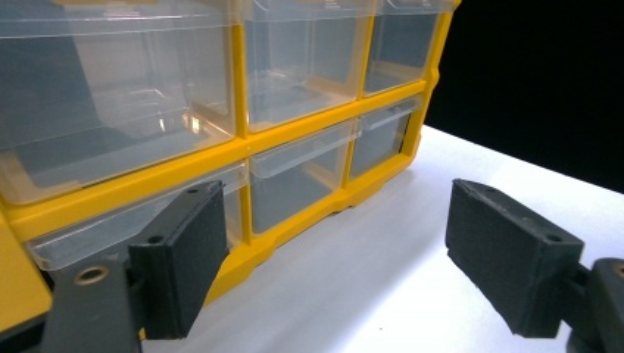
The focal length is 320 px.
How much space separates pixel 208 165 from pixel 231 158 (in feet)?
0.05

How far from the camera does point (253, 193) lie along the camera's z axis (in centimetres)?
23.7

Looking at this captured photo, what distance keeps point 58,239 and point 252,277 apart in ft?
0.47

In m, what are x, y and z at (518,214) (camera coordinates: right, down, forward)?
(0.051, 0.009, 0.077)

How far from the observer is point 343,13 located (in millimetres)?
210

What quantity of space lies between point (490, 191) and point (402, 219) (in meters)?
0.25

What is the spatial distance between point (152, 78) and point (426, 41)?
0.879 ft

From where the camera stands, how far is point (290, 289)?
0.827 feet

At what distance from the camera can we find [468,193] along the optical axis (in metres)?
0.09

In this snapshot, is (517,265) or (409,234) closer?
(517,265)

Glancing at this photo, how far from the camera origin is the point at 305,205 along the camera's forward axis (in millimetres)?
294

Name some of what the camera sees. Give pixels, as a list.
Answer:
- clear plastic drawers (295, 177)

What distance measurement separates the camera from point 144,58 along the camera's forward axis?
149 mm

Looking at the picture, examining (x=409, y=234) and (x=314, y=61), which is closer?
(x=314, y=61)

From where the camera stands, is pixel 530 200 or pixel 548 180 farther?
pixel 548 180

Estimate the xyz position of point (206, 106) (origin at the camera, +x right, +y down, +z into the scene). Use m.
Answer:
(-0.060, -0.040, 0.183)

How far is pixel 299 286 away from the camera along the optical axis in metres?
0.26

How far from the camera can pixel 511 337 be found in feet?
0.76
